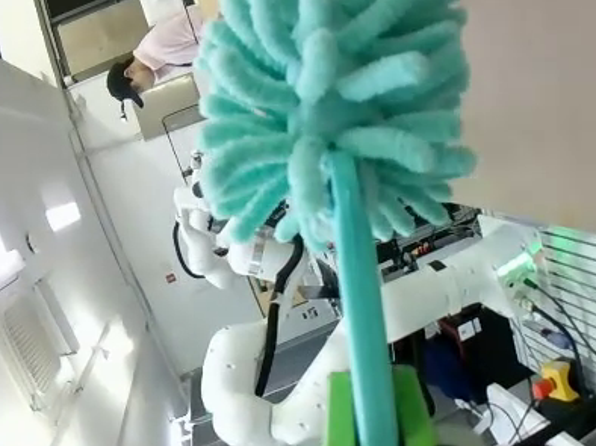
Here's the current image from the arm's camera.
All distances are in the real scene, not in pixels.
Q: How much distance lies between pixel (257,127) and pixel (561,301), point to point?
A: ~101.6 centimeters
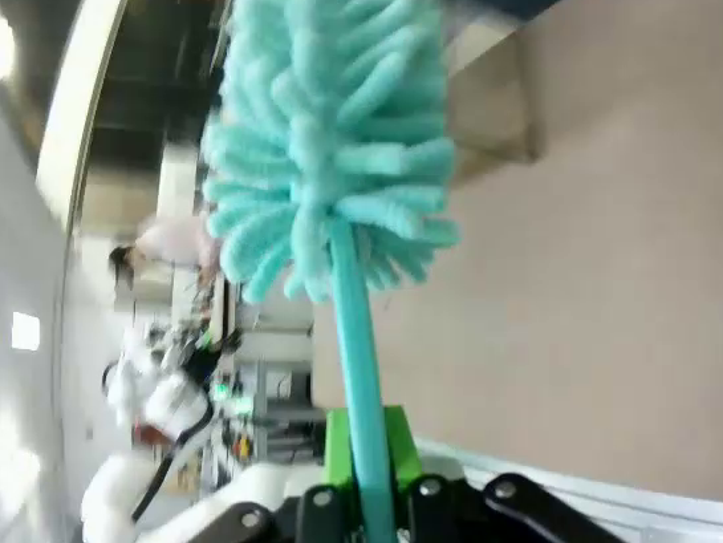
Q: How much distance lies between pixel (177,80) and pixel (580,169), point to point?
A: ~652.0 centimeters
